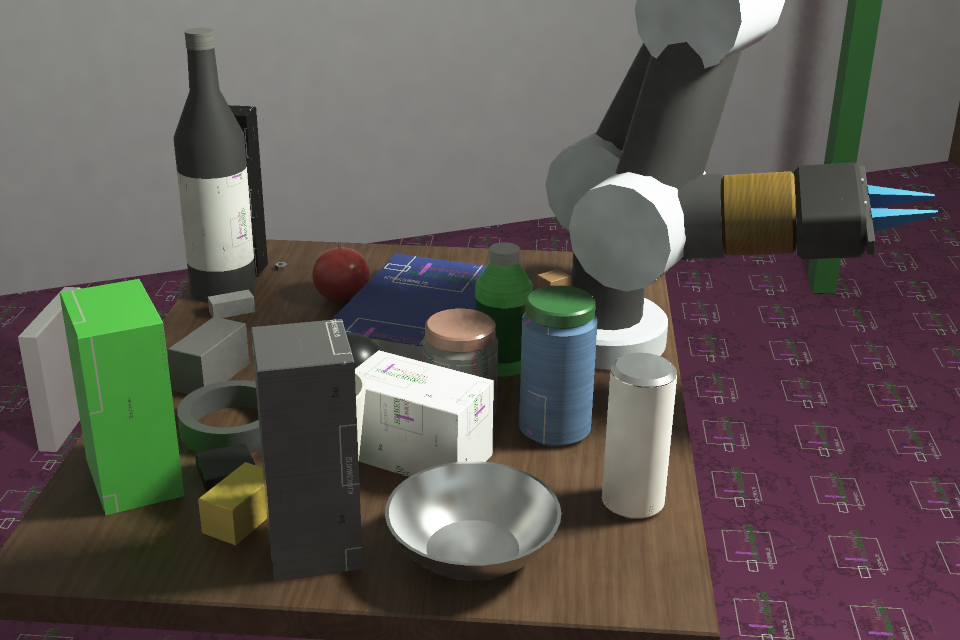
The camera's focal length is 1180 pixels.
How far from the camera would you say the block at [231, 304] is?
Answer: 131 cm
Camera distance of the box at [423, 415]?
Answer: 100 cm
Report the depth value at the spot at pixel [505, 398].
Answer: 116 cm
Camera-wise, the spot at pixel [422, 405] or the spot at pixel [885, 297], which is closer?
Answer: the spot at pixel [422, 405]
